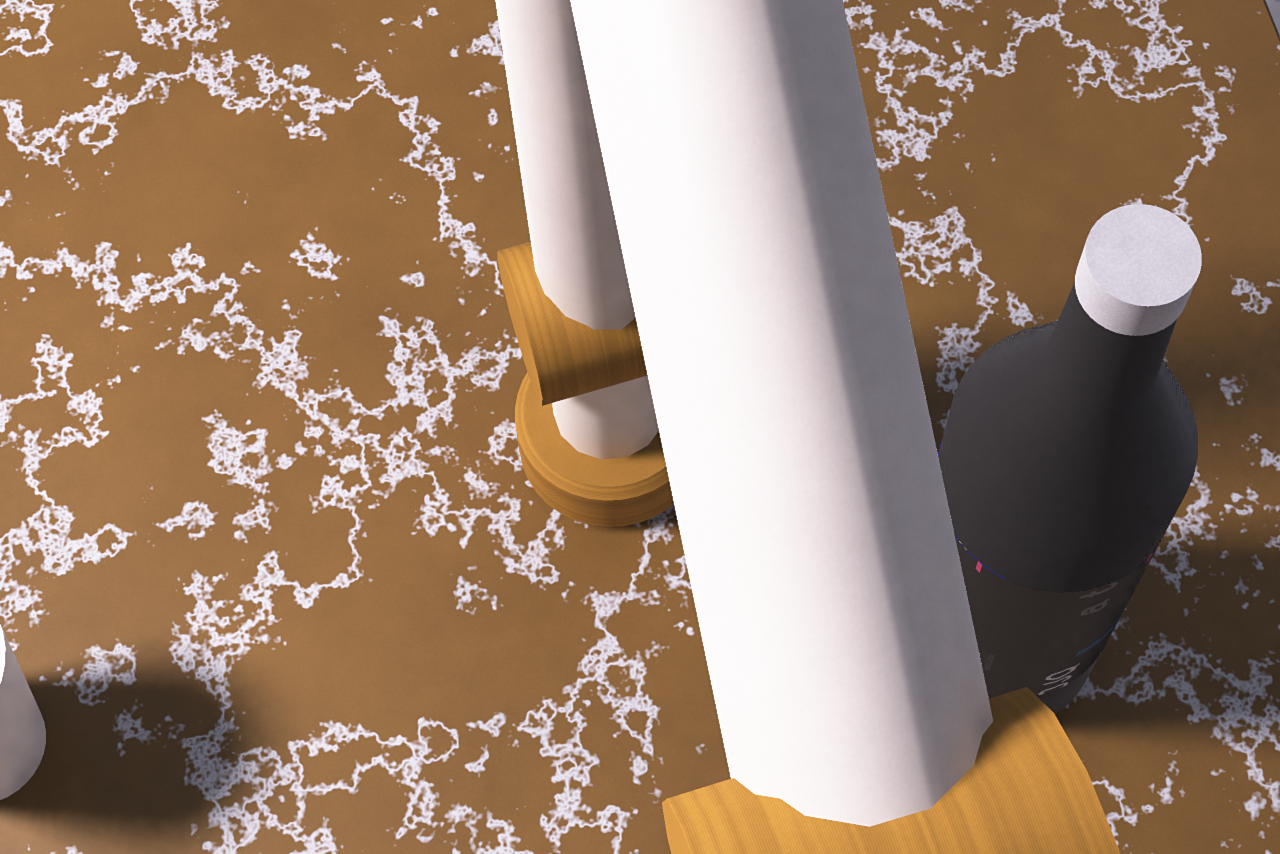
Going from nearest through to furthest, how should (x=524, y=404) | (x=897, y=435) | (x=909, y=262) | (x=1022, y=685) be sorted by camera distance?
(x=897, y=435)
(x=1022, y=685)
(x=524, y=404)
(x=909, y=262)

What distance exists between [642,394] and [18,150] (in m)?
0.316

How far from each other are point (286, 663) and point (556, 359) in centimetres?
18.5

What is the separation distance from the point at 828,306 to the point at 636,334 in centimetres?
42.7

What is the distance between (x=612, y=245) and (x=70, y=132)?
1.123 feet

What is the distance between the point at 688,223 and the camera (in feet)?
1.123

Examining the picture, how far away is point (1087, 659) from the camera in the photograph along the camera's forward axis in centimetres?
79.7

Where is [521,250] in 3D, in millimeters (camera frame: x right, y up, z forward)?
(-40, 60, 774)

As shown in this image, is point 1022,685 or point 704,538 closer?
point 704,538

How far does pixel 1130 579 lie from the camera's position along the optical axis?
0.725 metres

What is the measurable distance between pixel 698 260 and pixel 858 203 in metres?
0.026

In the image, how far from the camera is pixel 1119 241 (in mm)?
592

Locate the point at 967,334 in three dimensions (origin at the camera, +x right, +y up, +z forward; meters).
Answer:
(0.132, 0.037, 0.917)

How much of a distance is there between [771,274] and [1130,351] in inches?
11.51

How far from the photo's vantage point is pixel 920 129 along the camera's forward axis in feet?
3.138

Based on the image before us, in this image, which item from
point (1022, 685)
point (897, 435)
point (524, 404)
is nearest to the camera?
point (897, 435)

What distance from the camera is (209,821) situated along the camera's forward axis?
84.0 cm

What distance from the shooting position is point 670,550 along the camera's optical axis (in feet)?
2.890

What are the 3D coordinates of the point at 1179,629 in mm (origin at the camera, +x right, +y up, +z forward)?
(205, -77, 865)

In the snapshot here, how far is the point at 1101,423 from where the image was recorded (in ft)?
2.117

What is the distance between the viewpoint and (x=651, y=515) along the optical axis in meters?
0.880

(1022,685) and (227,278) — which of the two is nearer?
(1022,685)

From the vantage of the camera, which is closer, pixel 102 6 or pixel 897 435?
pixel 897 435
